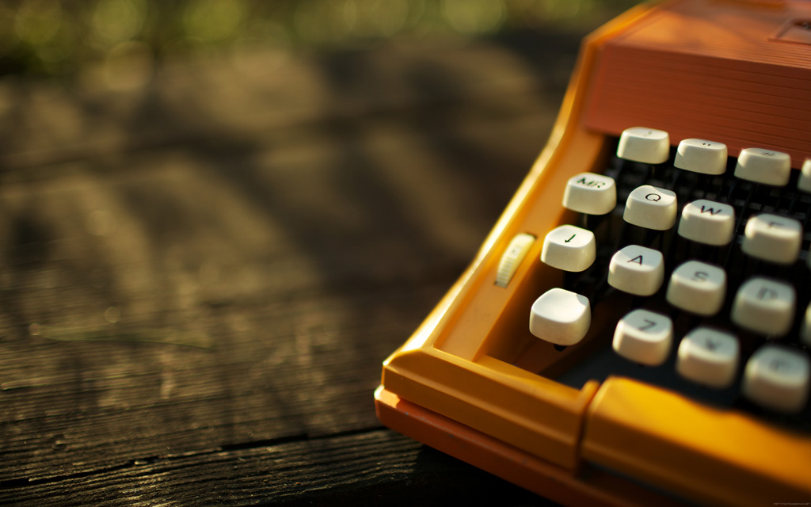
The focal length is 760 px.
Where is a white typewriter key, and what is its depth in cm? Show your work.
Location: (561, 317)
Edges: (530, 318), (590, 314)
Apparent size = √((590 - 530)² + (318 - 314)²) = 60 px
Physical size ≈ 1.4 cm
Depth = focal length · physical size / apparent size = 760 · 1.4 / 60 = 17.7 cm
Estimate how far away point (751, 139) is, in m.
0.196
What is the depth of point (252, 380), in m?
0.214
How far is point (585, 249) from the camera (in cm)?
18.4
